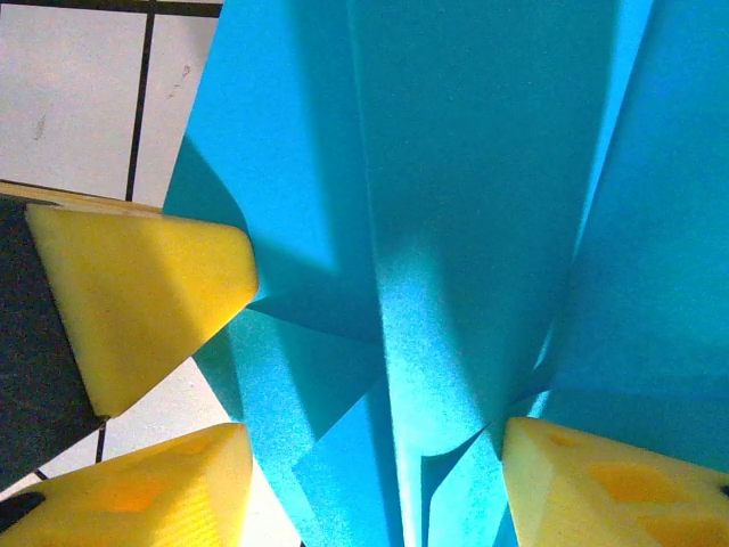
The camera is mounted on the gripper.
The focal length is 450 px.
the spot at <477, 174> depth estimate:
3.0 in
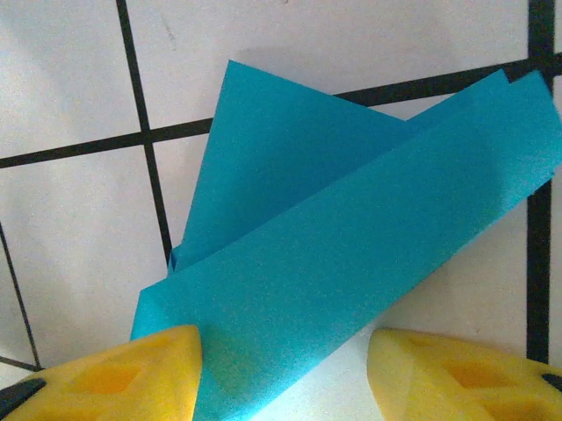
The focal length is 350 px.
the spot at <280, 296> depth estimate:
3.2 in
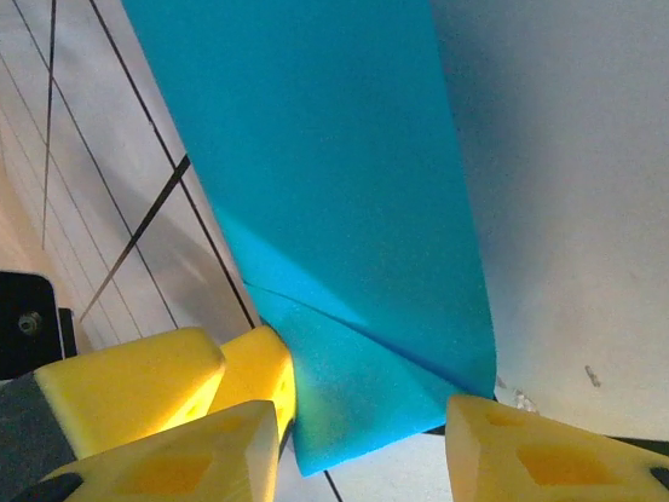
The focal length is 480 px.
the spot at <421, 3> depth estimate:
2.8 in
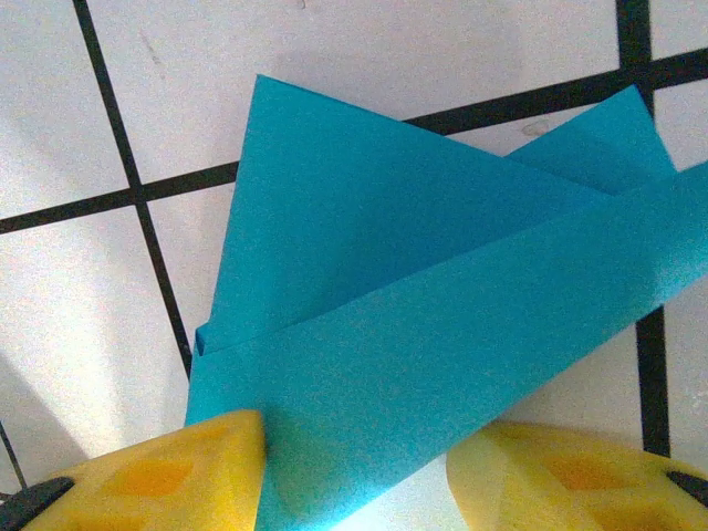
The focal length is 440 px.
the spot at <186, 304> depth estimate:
4.2 in
